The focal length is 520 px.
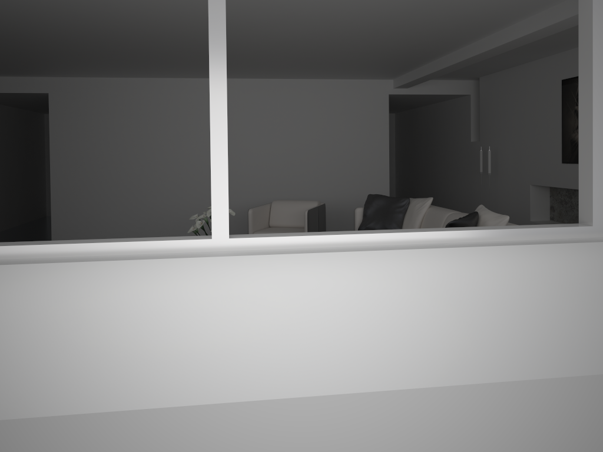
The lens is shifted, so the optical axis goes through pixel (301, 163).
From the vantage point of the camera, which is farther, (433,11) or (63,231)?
(63,231)

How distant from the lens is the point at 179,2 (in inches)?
157

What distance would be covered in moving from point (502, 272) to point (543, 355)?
0.56 m

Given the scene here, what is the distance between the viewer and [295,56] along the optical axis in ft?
20.5

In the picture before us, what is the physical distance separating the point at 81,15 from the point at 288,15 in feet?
5.65

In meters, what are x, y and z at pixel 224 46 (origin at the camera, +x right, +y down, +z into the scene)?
(-0.36, -0.55, 2.42)

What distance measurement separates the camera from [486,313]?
2.96m

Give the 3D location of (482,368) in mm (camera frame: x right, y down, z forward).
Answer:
(1033, 1167, 2959)

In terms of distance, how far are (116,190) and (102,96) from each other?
4.70 ft

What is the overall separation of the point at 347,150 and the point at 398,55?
7.76ft

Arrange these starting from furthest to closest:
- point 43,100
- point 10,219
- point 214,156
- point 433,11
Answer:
point 10,219 > point 43,100 > point 433,11 > point 214,156

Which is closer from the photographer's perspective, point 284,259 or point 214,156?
point 214,156

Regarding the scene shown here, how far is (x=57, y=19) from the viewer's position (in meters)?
4.46

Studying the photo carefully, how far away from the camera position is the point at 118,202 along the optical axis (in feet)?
25.7

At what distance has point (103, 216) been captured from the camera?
782 cm

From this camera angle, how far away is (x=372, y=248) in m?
2.47

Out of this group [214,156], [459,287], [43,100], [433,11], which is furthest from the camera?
[43,100]

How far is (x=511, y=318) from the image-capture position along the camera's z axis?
9.76 ft

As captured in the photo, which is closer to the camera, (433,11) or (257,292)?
(257,292)

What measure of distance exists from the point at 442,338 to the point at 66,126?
662 centimetres

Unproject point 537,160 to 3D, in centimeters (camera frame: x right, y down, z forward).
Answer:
(307, -4, 674)

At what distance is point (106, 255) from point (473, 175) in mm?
7207

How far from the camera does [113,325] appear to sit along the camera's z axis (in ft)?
8.79
